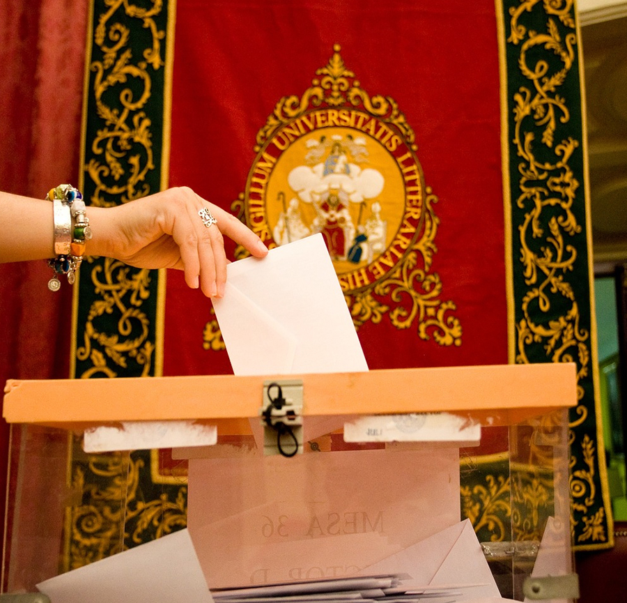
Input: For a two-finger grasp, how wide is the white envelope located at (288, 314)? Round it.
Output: Approx. 13 cm
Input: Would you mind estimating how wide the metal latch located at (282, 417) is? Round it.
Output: Approx. 3 cm
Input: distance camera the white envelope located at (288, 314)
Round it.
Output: Approx. 87 cm
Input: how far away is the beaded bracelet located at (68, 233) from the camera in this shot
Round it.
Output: Approx. 91 cm
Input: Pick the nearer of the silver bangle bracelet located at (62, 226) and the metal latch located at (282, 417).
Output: The metal latch
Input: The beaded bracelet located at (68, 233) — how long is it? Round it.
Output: Approx. 10 cm
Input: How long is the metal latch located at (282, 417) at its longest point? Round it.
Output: Approx. 6 cm
